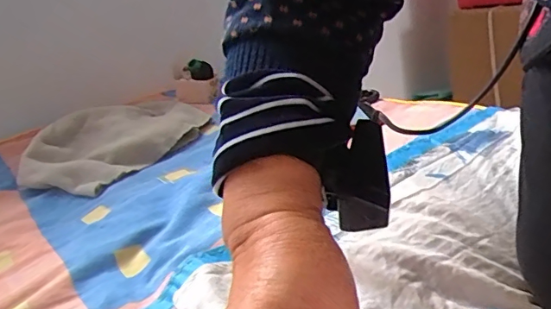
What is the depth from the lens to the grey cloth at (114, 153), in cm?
69.1
